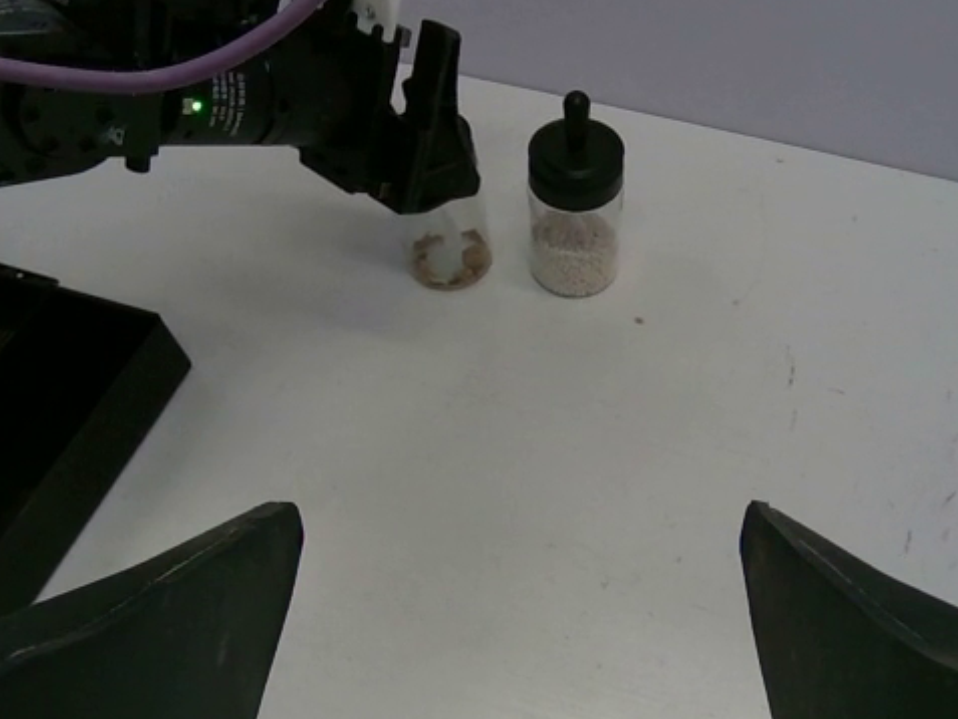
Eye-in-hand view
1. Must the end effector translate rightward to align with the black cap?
yes
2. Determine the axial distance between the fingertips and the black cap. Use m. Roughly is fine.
about 0.36 meters
